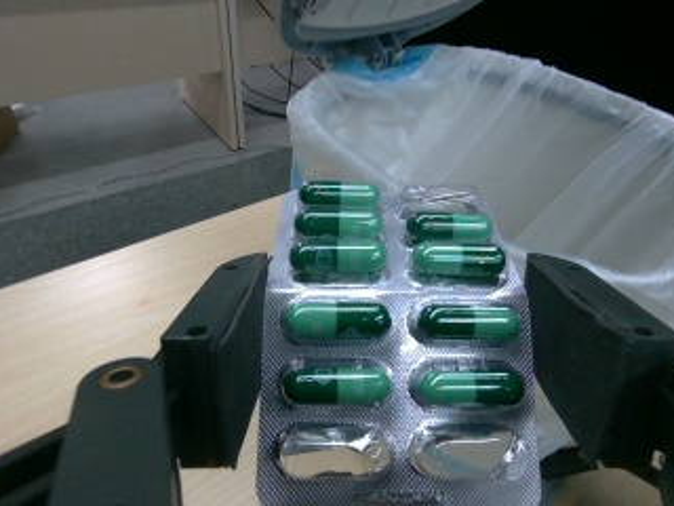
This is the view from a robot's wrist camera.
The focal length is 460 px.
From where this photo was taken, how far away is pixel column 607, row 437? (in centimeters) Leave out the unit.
7.0

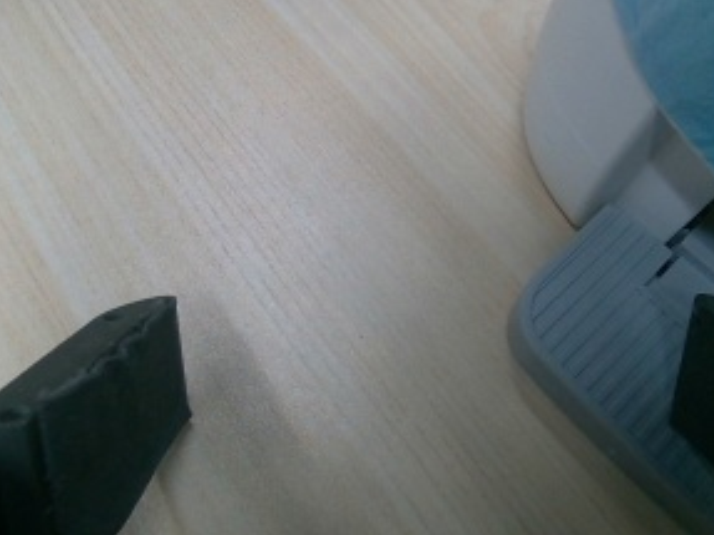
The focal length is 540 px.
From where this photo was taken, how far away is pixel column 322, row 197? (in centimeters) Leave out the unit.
12.7

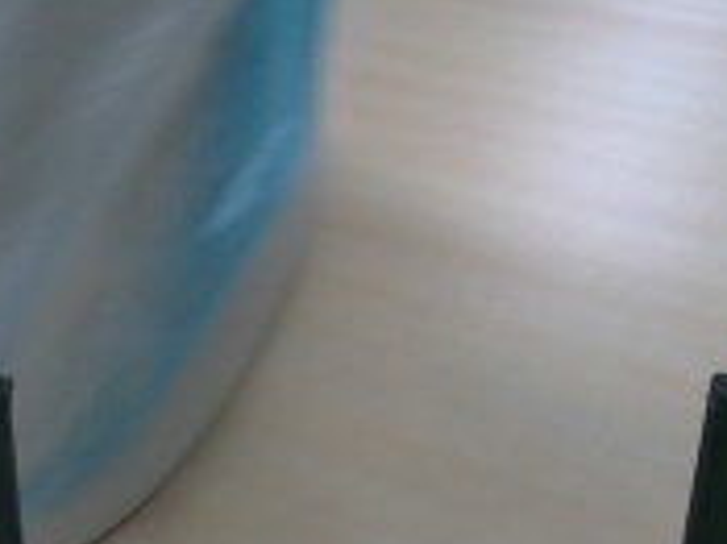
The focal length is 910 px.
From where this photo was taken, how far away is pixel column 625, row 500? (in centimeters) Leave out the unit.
19.0

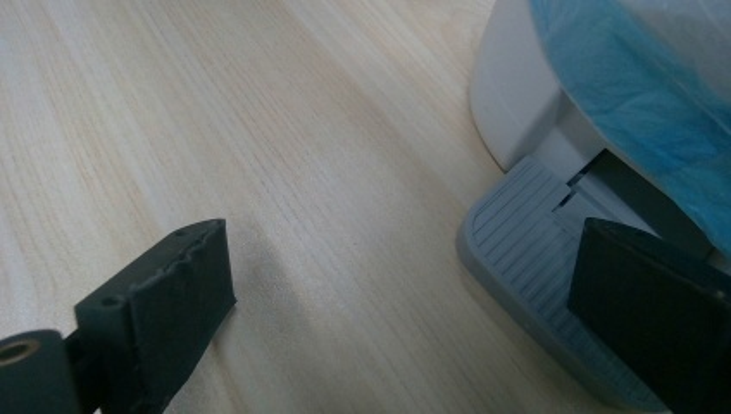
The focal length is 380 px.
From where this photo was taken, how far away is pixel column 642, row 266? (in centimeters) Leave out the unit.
6.8

